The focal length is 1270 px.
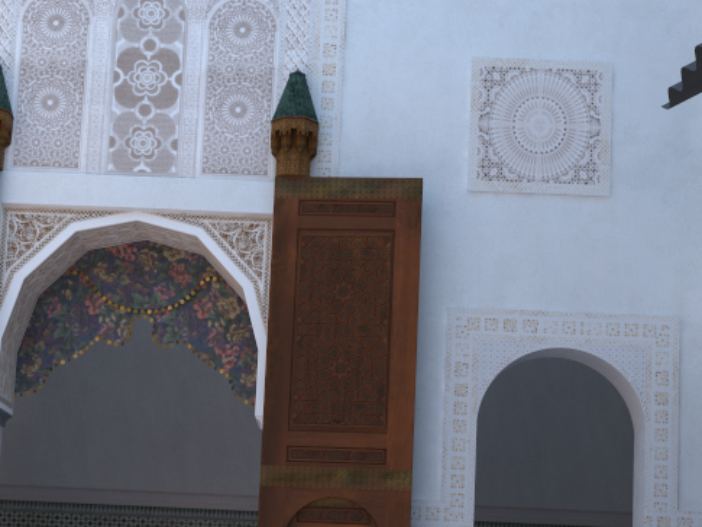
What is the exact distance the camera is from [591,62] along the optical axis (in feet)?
17.3

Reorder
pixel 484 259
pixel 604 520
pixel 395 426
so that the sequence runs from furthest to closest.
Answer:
pixel 604 520
pixel 484 259
pixel 395 426

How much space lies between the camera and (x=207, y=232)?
16.6ft

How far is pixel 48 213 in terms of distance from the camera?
5072 millimetres

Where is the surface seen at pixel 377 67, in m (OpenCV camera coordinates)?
(0.10, -0.77, 5.26)

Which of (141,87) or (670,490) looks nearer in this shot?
(670,490)

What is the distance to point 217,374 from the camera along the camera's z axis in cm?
722

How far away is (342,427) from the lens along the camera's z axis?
476cm

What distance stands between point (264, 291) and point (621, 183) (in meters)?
1.47

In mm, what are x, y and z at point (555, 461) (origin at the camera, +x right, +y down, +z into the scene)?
(1154, 1113, 7127)

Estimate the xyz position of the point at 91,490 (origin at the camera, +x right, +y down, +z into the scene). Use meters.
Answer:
(-1.47, 1.27, 7.02)

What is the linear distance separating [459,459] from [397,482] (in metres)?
0.29

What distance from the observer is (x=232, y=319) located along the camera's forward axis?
17.2ft

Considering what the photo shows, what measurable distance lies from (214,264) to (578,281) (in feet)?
4.76

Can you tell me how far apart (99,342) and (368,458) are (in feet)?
9.73

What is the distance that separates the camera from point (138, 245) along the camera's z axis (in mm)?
5317

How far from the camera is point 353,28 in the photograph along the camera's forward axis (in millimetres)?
5303

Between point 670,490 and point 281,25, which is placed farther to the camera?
point 281,25

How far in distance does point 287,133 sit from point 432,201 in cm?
63

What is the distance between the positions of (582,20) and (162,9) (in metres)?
1.68

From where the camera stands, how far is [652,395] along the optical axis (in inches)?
193

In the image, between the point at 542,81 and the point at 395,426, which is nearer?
the point at 395,426

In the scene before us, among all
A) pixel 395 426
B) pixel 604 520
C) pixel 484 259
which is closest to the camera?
pixel 395 426
